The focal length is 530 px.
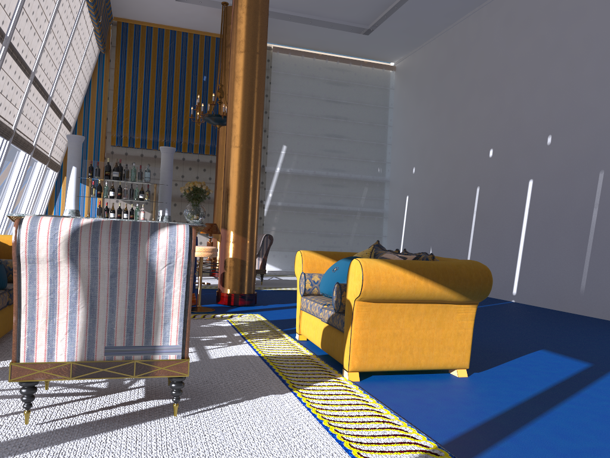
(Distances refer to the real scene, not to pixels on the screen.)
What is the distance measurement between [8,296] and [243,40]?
14.4 ft

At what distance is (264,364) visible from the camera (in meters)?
3.89

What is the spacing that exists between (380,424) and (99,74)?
11.9 metres

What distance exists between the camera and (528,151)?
30.3 feet

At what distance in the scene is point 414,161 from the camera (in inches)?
517

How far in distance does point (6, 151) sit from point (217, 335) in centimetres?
508

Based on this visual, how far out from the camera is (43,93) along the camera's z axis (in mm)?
8744

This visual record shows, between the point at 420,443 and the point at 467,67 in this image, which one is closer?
the point at 420,443

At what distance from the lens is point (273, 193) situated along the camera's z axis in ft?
44.1

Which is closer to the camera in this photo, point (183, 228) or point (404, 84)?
point (183, 228)

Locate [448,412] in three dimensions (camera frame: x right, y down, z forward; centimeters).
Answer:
(75, 101, 300)

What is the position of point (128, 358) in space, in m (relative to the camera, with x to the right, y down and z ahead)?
(-0.90, 0.60, 2.54)

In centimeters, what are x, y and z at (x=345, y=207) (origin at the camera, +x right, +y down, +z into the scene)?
(78, -71, 1405)

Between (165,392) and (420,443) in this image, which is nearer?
(420,443)

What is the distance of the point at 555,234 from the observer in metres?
8.51

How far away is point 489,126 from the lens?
10.3m

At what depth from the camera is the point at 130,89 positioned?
40.6 ft

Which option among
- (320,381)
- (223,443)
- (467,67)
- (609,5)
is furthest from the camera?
(467,67)

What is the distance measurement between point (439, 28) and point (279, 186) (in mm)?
5291

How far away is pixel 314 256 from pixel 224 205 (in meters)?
2.52

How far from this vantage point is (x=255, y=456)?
7.39 feet

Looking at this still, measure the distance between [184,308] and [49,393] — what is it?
107cm

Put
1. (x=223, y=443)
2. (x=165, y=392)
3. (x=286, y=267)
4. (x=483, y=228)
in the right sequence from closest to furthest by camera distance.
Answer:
(x=223, y=443) → (x=165, y=392) → (x=483, y=228) → (x=286, y=267)
